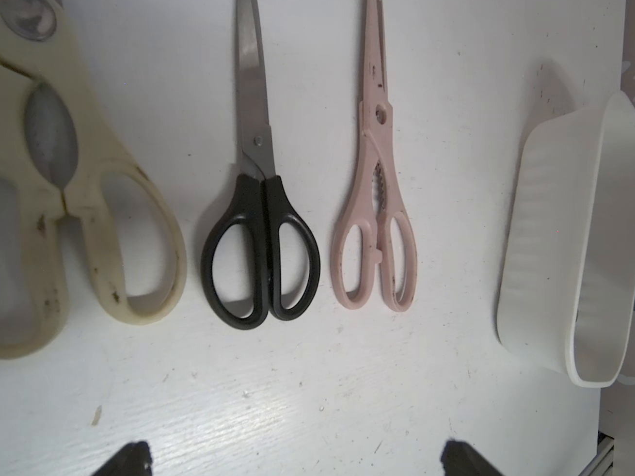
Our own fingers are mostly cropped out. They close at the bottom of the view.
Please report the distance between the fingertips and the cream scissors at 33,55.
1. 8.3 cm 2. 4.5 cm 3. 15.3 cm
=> 3
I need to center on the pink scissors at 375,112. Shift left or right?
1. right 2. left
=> 1
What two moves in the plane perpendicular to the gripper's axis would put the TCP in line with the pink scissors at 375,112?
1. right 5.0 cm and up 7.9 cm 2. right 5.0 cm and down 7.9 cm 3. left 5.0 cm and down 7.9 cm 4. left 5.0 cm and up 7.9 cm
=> 1
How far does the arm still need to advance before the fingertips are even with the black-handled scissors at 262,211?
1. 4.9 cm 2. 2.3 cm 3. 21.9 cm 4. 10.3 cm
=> 4
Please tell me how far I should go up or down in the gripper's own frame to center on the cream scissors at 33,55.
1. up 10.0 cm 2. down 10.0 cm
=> 1
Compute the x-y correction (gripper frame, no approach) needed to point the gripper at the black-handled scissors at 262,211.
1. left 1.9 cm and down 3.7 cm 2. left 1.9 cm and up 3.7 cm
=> 2
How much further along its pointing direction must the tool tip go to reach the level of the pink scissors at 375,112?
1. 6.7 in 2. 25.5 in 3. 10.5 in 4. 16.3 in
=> 1
